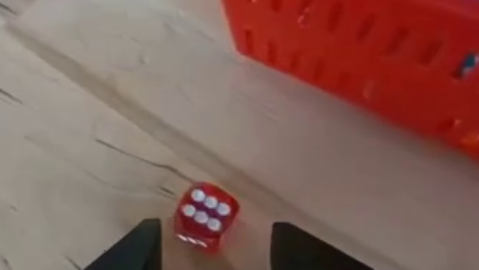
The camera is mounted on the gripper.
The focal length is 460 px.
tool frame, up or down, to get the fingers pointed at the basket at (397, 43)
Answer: Go up.
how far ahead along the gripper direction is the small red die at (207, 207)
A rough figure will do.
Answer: 1 cm ahead.
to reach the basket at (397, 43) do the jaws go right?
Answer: Yes
